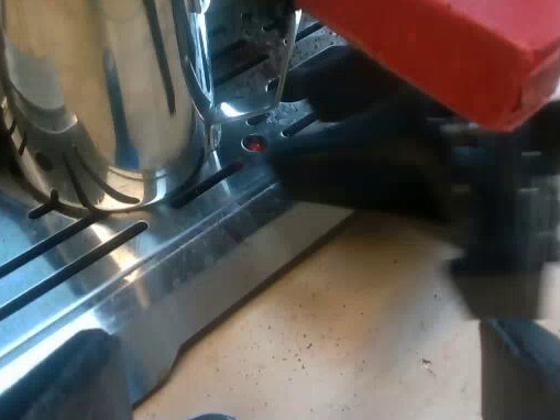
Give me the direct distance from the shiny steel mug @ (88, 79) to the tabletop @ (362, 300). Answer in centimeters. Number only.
15.5

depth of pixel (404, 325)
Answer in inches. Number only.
11.4

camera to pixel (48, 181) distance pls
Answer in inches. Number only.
9.7

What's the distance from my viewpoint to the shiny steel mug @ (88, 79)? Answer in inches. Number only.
8.2

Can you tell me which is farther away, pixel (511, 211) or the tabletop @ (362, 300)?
tabletop @ (362, 300)

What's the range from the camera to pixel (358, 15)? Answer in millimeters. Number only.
112

